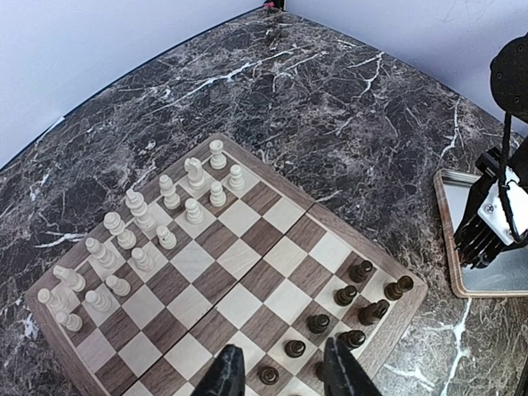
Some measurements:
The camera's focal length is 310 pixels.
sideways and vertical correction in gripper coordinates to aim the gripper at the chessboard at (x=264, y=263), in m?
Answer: Left by 0.015 m, then down by 0.078 m
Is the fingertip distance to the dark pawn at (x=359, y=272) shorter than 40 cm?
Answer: Yes
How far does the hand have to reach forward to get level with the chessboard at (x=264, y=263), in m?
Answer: 0.155 m
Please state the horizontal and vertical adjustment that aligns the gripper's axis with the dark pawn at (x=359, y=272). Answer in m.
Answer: Right by 0.066 m, then down by 0.075 m
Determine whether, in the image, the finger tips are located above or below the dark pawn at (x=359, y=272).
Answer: Below
